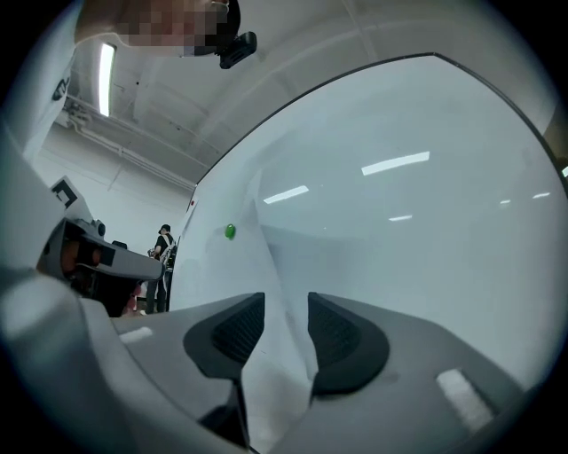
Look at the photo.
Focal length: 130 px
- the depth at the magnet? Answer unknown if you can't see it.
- approx. 26.5 cm
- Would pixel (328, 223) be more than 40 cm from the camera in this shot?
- no
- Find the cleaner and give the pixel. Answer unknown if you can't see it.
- unknown
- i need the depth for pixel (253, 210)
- approx. 24.7 cm
